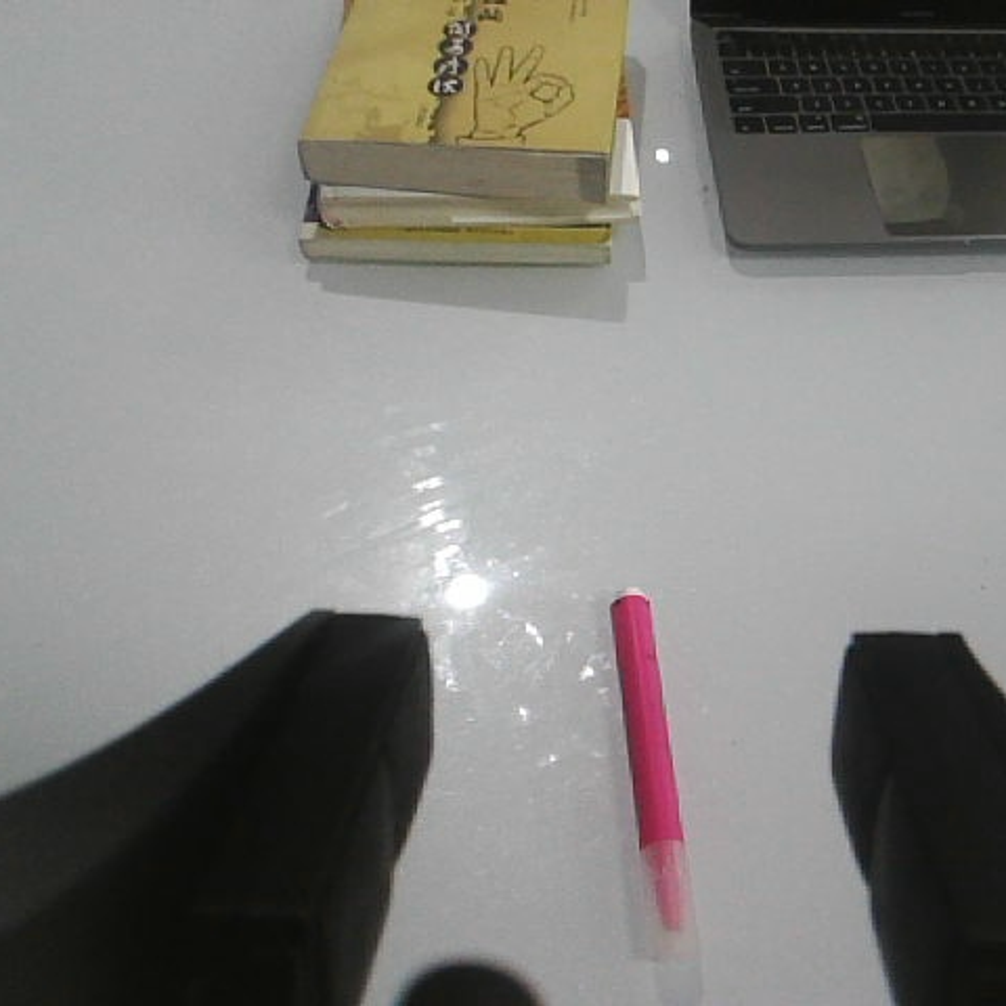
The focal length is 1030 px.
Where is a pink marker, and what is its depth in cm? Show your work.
Position in the image: (633, 623)
Edges: (630, 591), (676, 957)
Apparent span = √((676 − 630)² + (957 − 591)²) = 369 px
Physical span ≈ 12.8 cm
Depth = focal length × physical span / apparent span = 1030 × 12.8 / 369 = 35.7 cm
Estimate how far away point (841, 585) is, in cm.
42.4
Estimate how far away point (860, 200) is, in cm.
55.5
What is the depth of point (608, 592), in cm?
41.5
